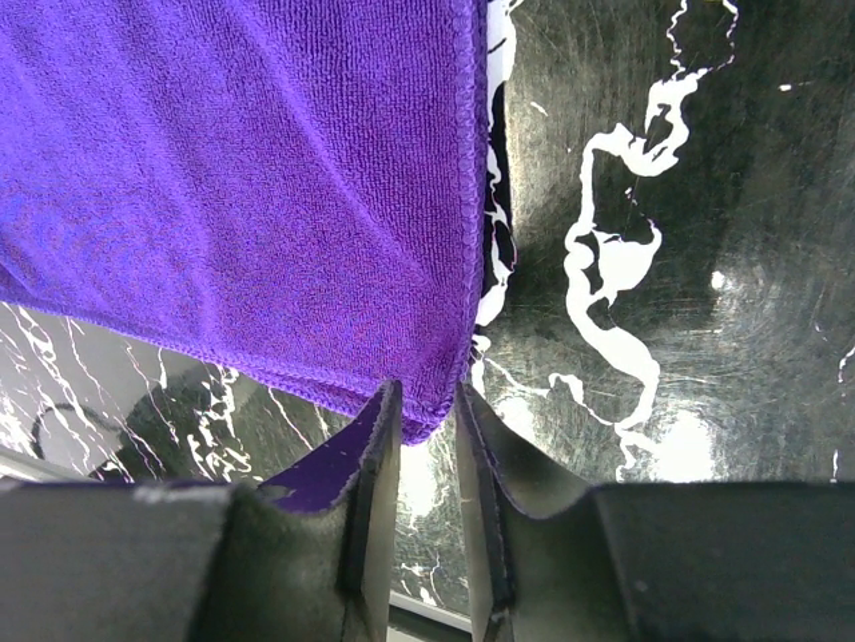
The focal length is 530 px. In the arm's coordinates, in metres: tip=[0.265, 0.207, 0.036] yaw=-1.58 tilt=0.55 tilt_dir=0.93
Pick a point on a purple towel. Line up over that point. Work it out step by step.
Purple towel: at (242, 181)
Spot straight below the gripper: (449, 366)
Gap right in the picture ≈ -0.070 m
Gap up in the picture ≈ 0.049 m
Picture right, in the arm's axes = (cos(yaw), sin(yaw)) = (cos(-1.58), sin(-1.58)) = (-0.009, -1.000)
Picture up, in the arm's axes = (-sin(yaw), cos(yaw)) = (1.000, -0.009)
Move = gap right × picture right + gap up × picture up = -0.070 × (-0.009, -1.000) + 0.049 × (1.000, -0.009) = (0.050, 0.070) m
New position = tip + move = (0.265, 0.207) + (0.050, 0.070) = (0.315, 0.277) m
Distance to move = √(0.050² + 0.070²) = 0.086 m
Already lined up (within 0.02 m)? 0.086 ≥ 0.02, so no
